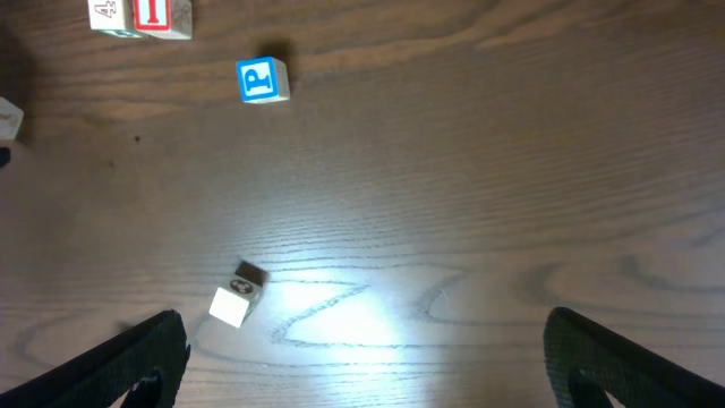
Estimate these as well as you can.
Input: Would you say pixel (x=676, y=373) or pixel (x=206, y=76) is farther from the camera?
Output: pixel (x=206, y=76)
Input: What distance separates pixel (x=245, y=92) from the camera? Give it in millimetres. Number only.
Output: 280
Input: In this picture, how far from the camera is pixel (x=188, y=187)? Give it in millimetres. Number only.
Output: 336
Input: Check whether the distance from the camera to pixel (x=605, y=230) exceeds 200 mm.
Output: yes
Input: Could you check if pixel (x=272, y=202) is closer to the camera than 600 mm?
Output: yes
